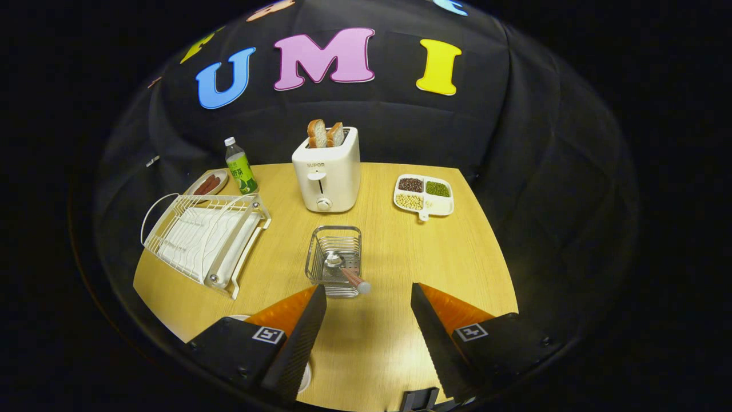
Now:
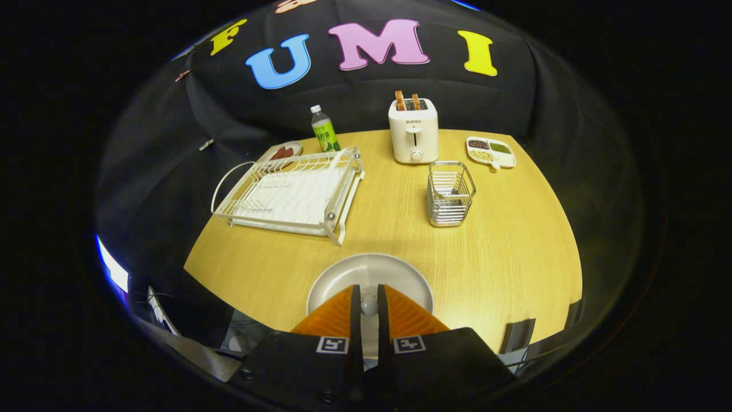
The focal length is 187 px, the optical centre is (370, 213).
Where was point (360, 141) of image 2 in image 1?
[283, 175]
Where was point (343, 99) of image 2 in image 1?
[274, 124]
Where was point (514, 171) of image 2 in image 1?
[449, 221]
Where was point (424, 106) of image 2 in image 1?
[342, 140]
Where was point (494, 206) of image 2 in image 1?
[408, 272]
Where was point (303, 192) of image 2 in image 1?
[212, 236]
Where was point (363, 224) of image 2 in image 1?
[257, 282]
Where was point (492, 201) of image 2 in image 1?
[405, 266]
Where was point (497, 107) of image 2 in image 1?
[448, 134]
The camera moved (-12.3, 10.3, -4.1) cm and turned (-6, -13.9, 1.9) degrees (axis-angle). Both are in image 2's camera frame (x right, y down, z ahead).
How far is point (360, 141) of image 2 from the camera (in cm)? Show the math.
Same point in image 1: (283, 175)
Lens distortion: too large to triangulate
Estimated depth ≈ 64.5 cm
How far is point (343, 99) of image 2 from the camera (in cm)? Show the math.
Same point in image 1: (274, 124)
Lens distortion: too large to triangulate
Estimated depth ≈ 62.5 cm
